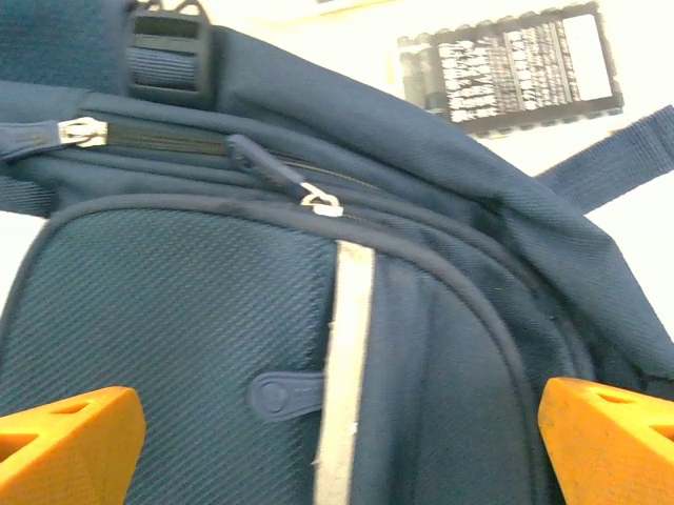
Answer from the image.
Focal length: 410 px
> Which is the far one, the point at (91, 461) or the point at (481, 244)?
the point at (481, 244)
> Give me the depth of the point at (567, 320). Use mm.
about 136 mm
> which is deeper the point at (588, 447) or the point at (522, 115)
the point at (522, 115)
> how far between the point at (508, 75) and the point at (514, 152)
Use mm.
about 35 mm
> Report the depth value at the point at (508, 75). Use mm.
about 176 mm
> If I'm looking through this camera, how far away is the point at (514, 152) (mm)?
about 171 mm
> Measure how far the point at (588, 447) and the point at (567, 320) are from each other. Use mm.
about 68 mm
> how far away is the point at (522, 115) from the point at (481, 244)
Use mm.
about 72 mm
